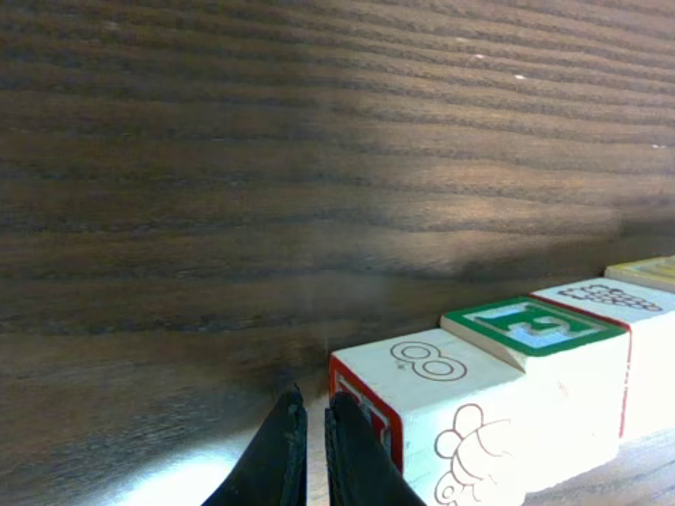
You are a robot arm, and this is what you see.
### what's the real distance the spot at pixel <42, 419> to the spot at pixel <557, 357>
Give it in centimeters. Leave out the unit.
10.0

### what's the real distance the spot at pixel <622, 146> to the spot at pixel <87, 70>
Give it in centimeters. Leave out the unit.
14.1

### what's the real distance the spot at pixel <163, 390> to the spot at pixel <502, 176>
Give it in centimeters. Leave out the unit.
9.5

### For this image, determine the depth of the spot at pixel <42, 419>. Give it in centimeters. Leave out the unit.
8.1

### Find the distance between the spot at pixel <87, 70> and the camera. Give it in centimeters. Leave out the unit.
7.4

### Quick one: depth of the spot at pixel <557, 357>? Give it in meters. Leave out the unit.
0.094

